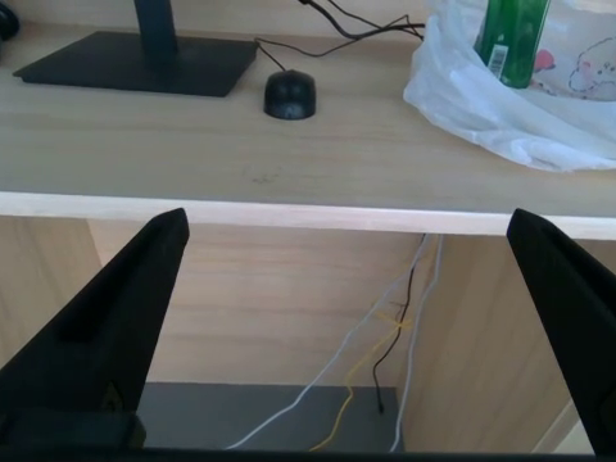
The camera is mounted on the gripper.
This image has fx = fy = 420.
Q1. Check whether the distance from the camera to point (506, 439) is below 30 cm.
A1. no

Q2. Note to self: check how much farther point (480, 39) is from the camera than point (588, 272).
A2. about 32.8 cm

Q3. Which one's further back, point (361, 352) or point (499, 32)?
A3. point (361, 352)

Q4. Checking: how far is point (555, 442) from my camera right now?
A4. about 47.2 cm

